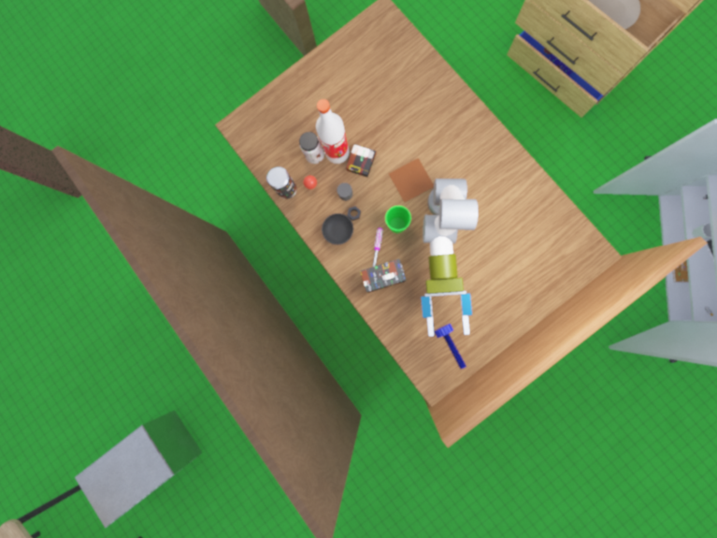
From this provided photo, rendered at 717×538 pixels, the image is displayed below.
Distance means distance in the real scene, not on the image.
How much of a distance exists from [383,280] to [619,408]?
150.8cm

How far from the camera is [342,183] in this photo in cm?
125.5

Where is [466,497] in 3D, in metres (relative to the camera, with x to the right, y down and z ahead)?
(0.510, 1.074, 1.930)

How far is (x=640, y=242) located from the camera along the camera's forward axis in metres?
2.000

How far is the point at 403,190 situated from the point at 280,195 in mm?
384

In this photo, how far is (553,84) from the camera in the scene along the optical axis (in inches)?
80.59

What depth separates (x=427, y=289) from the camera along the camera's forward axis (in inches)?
42.69

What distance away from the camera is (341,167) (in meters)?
1.306

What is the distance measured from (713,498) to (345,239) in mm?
2081

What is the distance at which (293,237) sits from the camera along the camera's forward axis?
212.0cm

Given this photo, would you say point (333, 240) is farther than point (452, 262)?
Yes

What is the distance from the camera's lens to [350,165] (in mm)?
1276

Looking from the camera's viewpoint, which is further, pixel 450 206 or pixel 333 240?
pixel 333 240

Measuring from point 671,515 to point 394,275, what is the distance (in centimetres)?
184.2

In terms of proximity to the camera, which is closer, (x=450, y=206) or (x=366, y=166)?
(x=450, y=206)

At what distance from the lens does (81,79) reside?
7.553 feet

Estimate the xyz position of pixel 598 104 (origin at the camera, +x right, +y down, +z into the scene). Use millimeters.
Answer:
(1233, -846, 2086)
